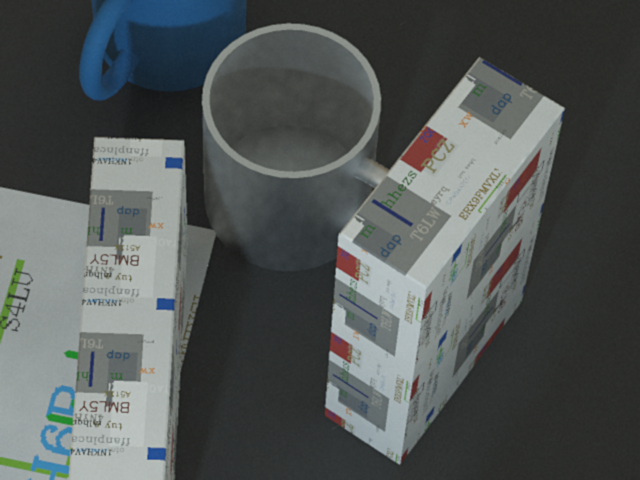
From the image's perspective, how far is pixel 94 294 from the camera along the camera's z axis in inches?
41.67

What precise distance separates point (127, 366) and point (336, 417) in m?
0.12

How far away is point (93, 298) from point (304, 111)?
0.18m

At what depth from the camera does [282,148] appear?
3.923 ft

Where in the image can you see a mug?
(156, 43)

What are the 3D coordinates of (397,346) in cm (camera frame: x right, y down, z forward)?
(3.1, 4.2, 103.3)

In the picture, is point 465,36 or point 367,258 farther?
point 465,36

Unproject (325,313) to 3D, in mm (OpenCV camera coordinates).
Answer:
(2, 33, 1162)

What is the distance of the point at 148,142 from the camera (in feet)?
3.58

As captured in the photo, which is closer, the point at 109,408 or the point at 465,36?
the point at 109,408

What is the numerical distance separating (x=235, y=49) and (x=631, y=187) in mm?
202

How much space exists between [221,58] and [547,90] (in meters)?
0.18

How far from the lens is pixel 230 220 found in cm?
115.0

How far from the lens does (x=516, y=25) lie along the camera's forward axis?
1235 millimetres

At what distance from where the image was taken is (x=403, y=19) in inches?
48.60

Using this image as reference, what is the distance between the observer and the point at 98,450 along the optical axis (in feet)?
3.37

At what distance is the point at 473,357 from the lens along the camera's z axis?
114.0cm
